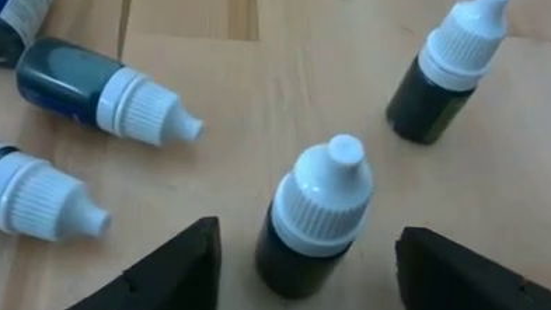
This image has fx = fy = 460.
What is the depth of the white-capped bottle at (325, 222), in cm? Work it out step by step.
Actual span ≈ 1.7 cm
Edge pixels: (277, 188), (352, 241)
Span in pixels = √((352 − 277)² + (241 − 188)²) = 92 px
Distance = focal length × actual span / span in pixels = 460 × 1.7 / 92 = 8.5 cm
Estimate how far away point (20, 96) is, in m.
0.127
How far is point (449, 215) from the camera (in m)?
0.126
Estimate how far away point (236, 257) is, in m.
0.111
